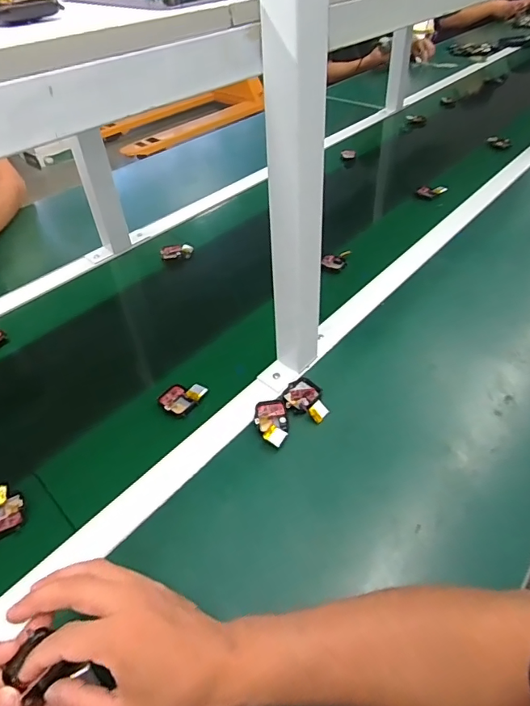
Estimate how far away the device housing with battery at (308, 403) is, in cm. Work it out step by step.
Edges: (284, 390), (329, 413)
Actual size ≈ 6.1 cm
Size in the image = √((329 − 284)² + (413 − 390)²) = 51 px
Focal length ≈ 450 px
Distance = focal length × actual size ÷ size in the image = 450 × 6.1 ÷ 51 = 53.8 cm
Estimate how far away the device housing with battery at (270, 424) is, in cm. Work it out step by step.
Edges: (276, 399), (276, 448)
Actual size ≈ 5.7 cm
Size in the image = 448 − 399 = 49 px
Distance = focal length × actual size ÷ size in the image = 450 × 5.7 ÷ 49 = 52.3 cm
